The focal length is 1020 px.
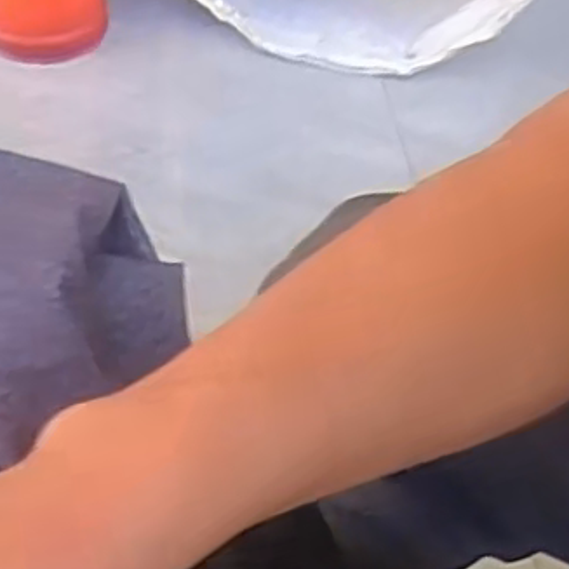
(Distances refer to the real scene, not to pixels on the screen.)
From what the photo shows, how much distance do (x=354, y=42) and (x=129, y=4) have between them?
0.298 metres

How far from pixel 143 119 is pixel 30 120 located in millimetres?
134

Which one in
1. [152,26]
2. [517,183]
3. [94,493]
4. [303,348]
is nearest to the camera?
[94,493]

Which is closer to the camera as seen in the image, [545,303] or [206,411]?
[206,411]

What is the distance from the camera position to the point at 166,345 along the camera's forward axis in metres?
0.650

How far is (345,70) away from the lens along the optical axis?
1.297m

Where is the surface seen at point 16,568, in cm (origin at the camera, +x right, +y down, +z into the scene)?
(-6.3, 6.7, 23.6)

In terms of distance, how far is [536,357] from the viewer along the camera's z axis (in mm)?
330

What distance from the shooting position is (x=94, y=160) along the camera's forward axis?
1.154 meters

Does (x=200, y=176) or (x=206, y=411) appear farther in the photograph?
(x=200, y=176)

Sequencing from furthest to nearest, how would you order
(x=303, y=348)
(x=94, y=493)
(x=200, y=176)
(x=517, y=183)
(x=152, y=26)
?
(x=152, y=26)
(x=200, y=176)
(x=517, y=183)
(x=303, y=348)
(x=94, y=493)

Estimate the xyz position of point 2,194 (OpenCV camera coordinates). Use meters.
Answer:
(-0.162, -0.052, 0.578)

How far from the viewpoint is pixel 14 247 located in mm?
538

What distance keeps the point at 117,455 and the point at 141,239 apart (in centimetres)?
42.8

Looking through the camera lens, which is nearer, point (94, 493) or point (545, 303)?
point (94, 493)

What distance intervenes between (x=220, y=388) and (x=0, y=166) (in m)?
0.369

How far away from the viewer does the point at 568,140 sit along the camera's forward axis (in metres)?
0.330

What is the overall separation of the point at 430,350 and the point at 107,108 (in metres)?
0.949

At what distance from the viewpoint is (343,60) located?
51.34 inches

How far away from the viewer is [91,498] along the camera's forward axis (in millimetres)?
253

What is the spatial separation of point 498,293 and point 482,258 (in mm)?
12

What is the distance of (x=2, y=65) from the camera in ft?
4.160

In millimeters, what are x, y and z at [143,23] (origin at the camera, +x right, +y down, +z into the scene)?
(-186, -342, 1339)
